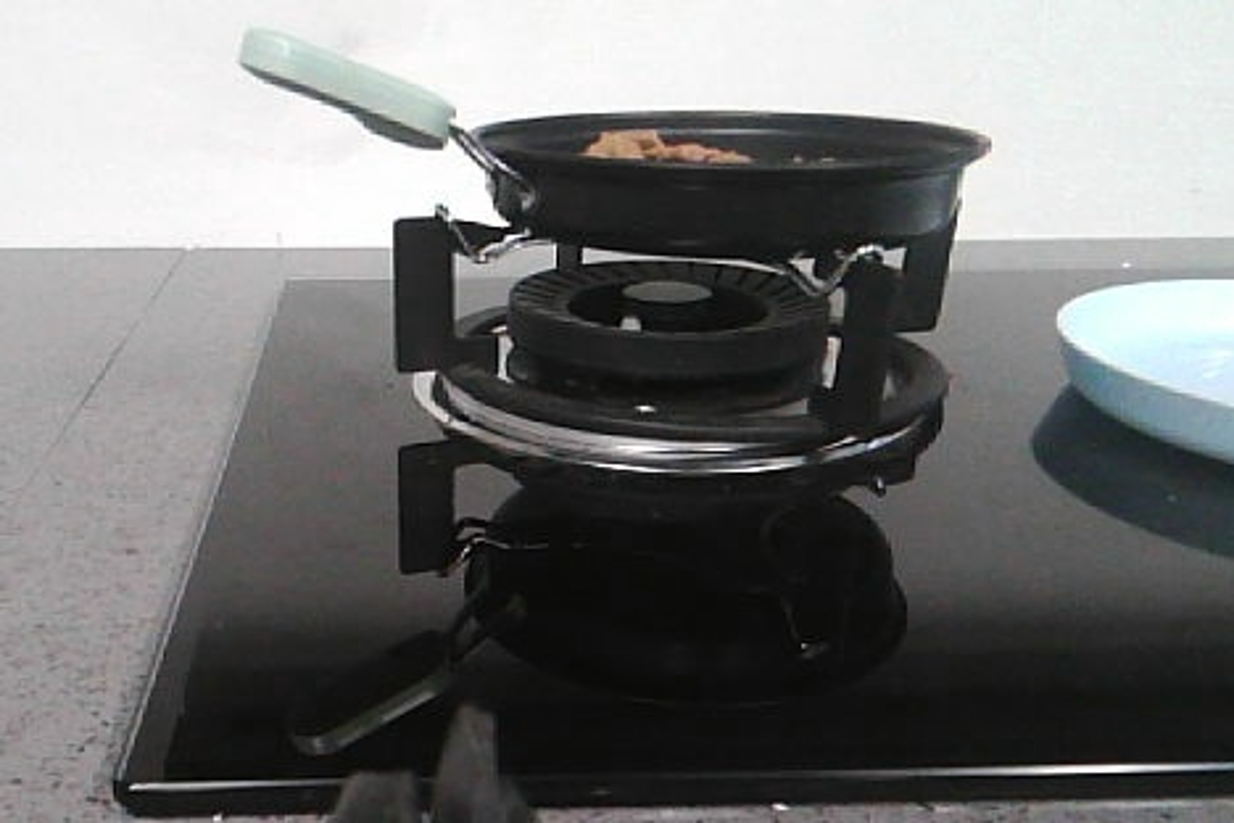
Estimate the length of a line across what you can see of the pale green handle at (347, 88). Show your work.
True size ≈ 6.2 cm
Edges: (243, 47), (448, 129)
Apparent size = √((448 − 243)² + (129 − 47)²) = 221 px
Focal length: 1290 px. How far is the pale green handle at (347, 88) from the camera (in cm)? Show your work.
Depth = focal length × true size / apparent size = 1290 × 6.2 / 221 = 36.2 cm
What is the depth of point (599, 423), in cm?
38.9
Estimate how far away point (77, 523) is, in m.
0.372
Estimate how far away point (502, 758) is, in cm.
25.7
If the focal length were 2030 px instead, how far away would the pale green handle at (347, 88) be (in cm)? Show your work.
Depth = focal length × true size / apparent size = 2030 × 6.2 / 221 = 57.0 cm
